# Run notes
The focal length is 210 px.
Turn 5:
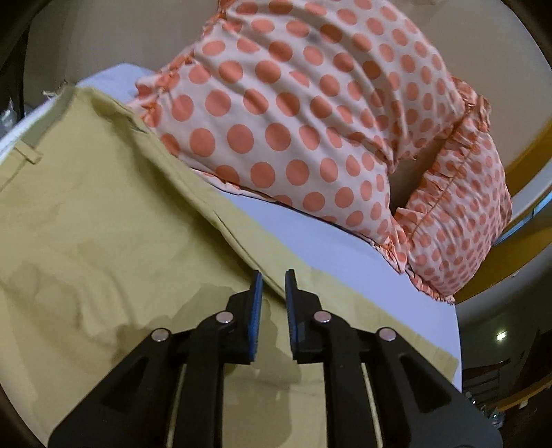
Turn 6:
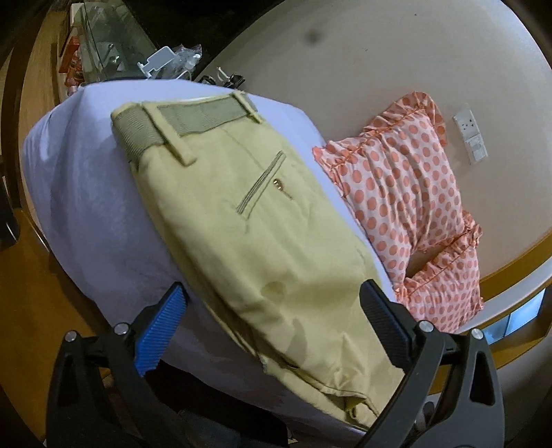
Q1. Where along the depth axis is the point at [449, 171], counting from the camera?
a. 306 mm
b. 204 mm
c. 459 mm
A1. c

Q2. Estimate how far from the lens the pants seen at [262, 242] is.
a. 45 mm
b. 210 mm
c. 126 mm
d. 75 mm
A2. c

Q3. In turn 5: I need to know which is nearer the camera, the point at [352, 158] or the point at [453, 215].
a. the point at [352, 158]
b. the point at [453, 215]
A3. a

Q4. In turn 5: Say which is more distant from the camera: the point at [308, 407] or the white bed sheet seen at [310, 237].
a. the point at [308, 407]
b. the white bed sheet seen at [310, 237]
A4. b

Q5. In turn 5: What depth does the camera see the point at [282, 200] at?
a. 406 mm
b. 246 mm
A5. b

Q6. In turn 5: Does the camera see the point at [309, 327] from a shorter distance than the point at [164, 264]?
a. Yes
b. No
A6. a

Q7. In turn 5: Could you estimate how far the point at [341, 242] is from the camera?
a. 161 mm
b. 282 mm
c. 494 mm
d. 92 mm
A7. b

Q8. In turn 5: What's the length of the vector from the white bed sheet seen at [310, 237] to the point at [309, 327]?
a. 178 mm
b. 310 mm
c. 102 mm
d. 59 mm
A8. a

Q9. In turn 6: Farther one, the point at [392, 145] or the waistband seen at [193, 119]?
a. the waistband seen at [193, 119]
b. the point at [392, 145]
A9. b

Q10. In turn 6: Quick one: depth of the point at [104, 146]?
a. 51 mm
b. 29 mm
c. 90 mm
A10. c

